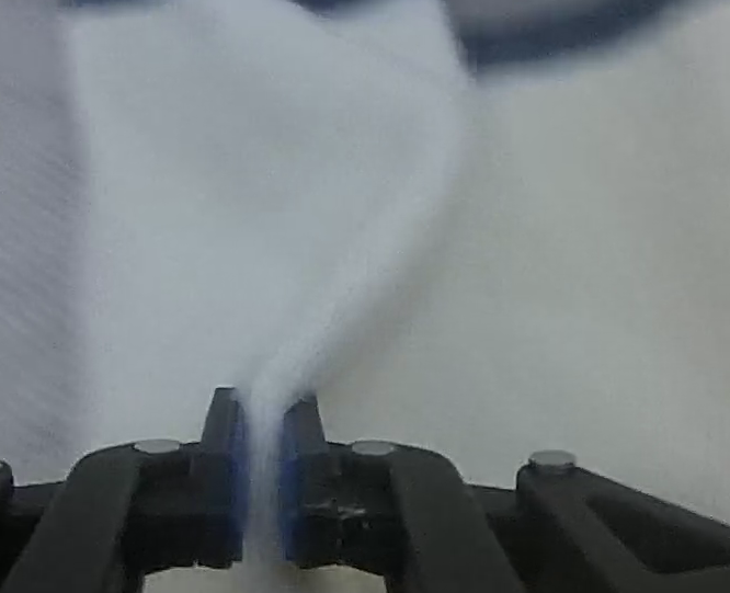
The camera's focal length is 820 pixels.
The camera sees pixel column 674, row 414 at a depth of 21.9 cm.
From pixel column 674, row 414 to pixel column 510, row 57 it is 15.5 cm.
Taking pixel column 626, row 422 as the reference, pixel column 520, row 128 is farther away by 6.6 cm.
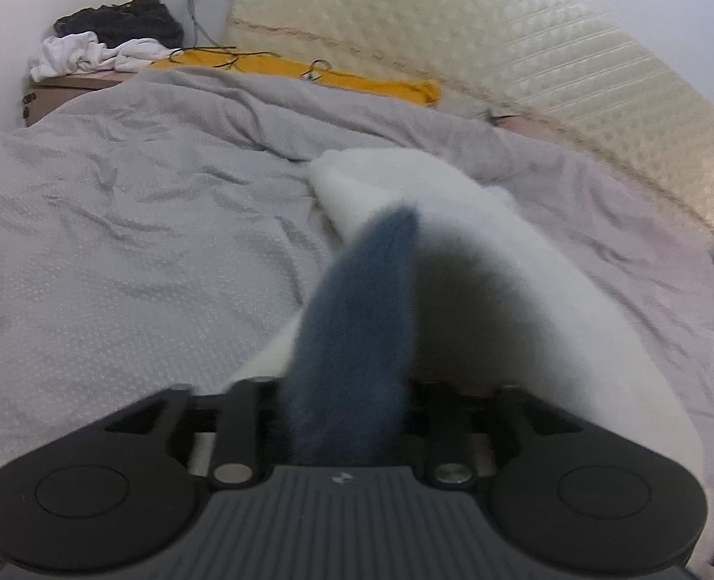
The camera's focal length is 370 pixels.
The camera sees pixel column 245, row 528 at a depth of 4.7 cm.
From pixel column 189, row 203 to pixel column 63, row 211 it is 11.9 cm.
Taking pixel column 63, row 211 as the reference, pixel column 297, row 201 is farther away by 10.3 cm.
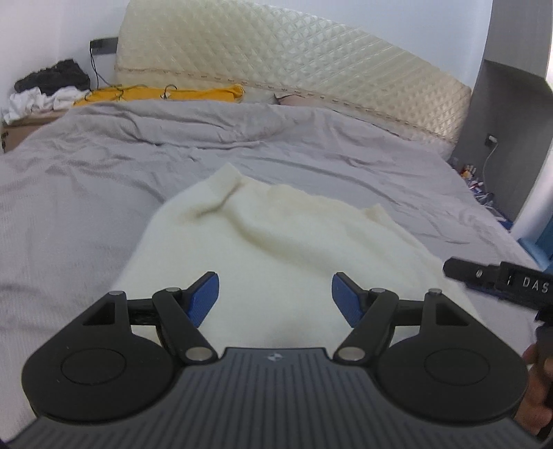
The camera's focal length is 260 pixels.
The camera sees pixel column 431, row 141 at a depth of 115.2 cm.
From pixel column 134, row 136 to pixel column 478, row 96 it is 170.3 cm.
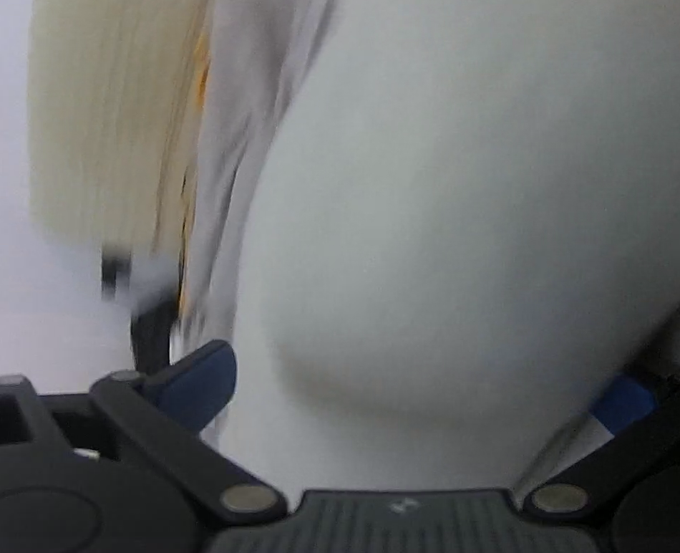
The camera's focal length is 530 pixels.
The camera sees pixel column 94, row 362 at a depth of 153.9 cm.
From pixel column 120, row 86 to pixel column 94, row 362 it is 91.6 cm.
